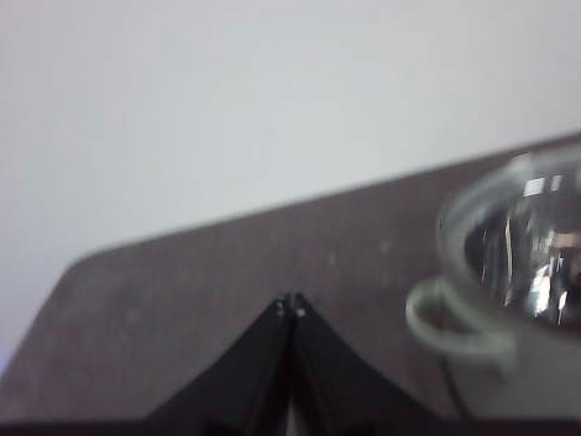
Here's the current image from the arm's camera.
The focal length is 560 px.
Input: For my depth test, please say which of the spot at (x=108, y=222) and the spot at (x=127, y=403) is the farther object.
Output: the spot at (x=108, y=222)
Input: i need the depth for the spot at (x=430, y=430)
A rough figure will do.
Output: 6 centimetres
Input: Find the depth of the spot at (x=179, y=299). A rough figure will do.
Output: 68 centimetres
Input: Are the camera and the spot at (x=360, y=135) separated by more than 40 centimetres? Answer yes or no.
Output: yes
Input: Check whether the distance from the camera to the spot at (x=30, y=206) exceeds 100 centimetres. Answer yes or no.
Output: no
Input: How far back from the lens is the spot at (x=106, y=35)? A rough figure will do.
Output: 72 centimetres
Input: How distant is the spot at (x=360, y=135) from the spot at (x=179, y=299)? A rough figure will do.
Output: 35 centimetres
